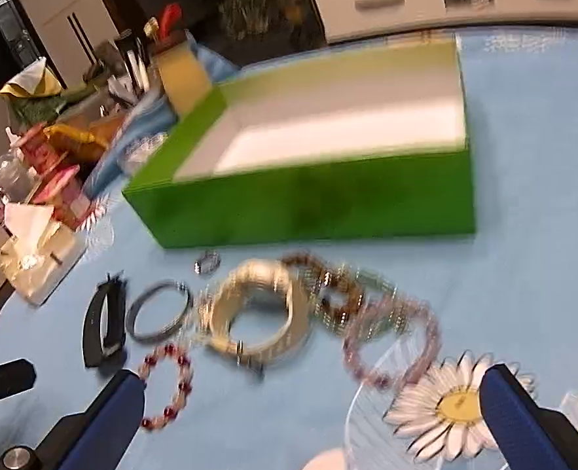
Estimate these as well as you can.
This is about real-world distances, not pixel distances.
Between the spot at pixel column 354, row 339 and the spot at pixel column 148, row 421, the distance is 14.4 centimetres.
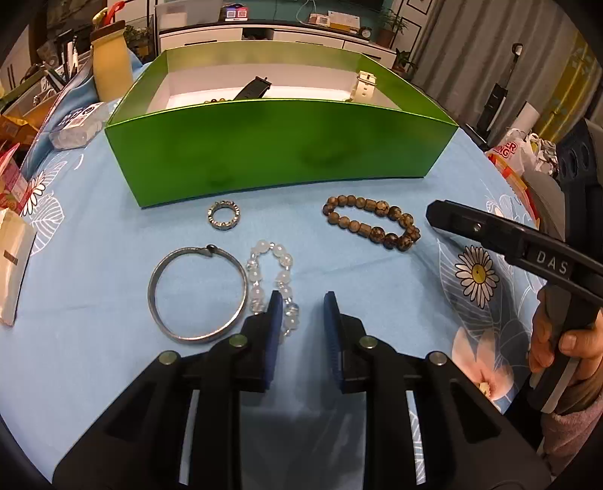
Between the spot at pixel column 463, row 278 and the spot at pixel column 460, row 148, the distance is 27.2 centimetres.
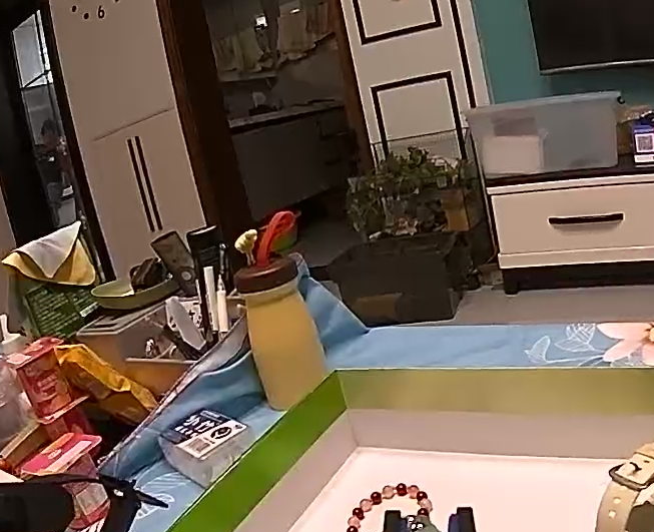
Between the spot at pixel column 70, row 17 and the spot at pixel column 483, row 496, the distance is 338.1 centimetres.
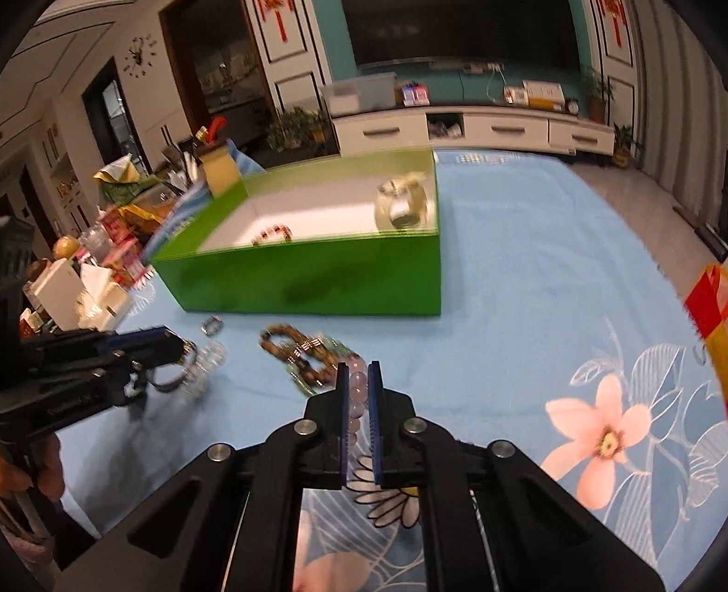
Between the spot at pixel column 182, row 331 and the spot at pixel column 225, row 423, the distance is 13.5 centimetres.
